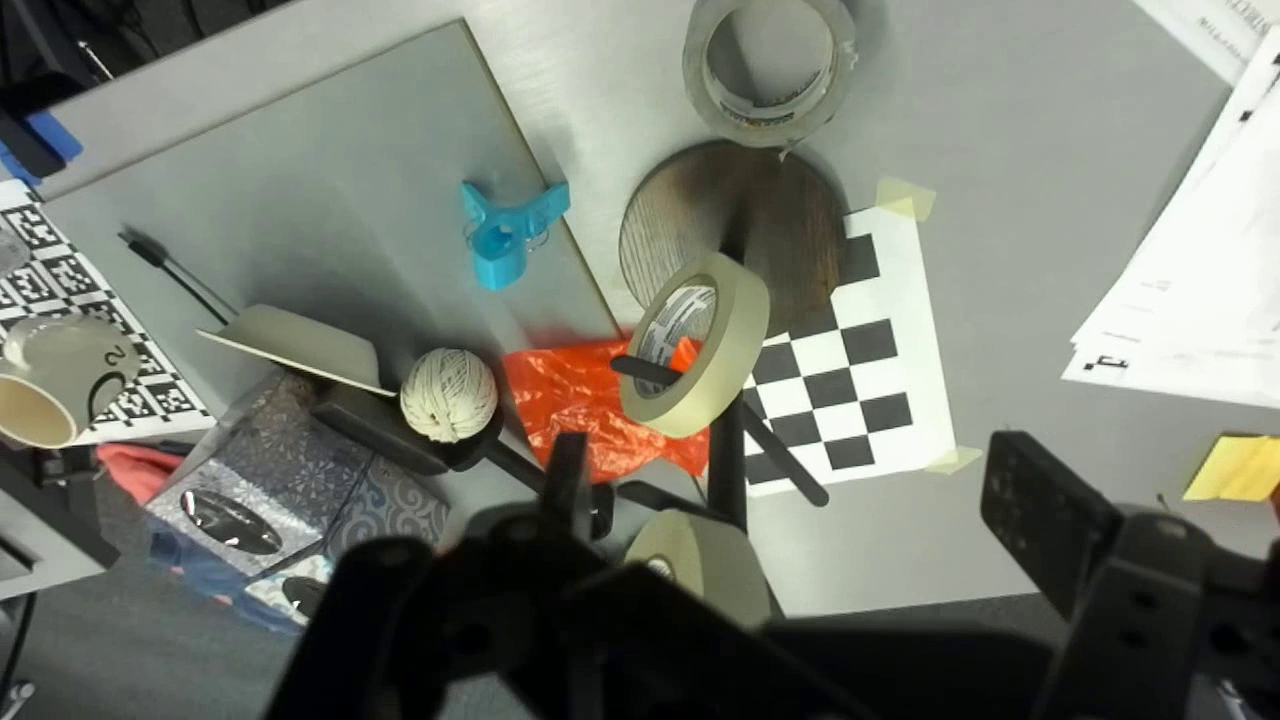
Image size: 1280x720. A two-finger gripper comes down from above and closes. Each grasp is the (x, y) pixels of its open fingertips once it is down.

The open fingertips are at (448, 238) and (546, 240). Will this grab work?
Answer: Yes

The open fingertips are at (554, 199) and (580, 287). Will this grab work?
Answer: No

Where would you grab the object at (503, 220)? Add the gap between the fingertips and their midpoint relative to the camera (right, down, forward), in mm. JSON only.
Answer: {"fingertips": [[450, 219], [539, 288]], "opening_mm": 74, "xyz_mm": [-99, -72, 494]}

